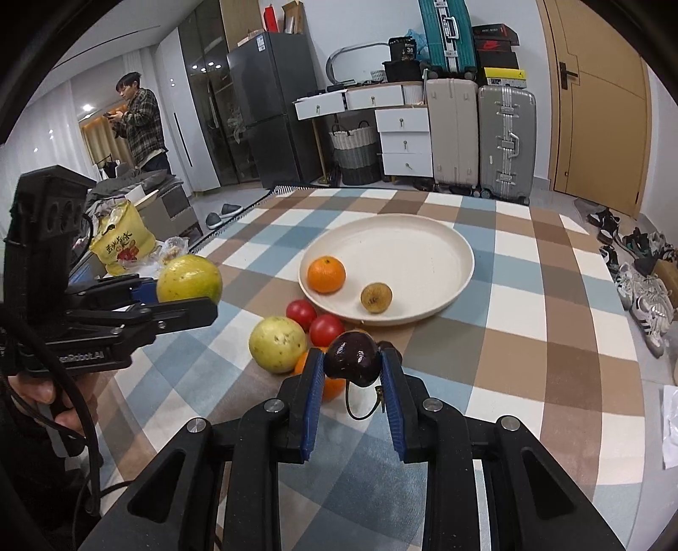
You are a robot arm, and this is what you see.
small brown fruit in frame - true
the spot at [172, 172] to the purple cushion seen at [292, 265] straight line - can't see any purple cushion
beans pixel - not found
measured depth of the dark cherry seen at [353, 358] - 4.7 in
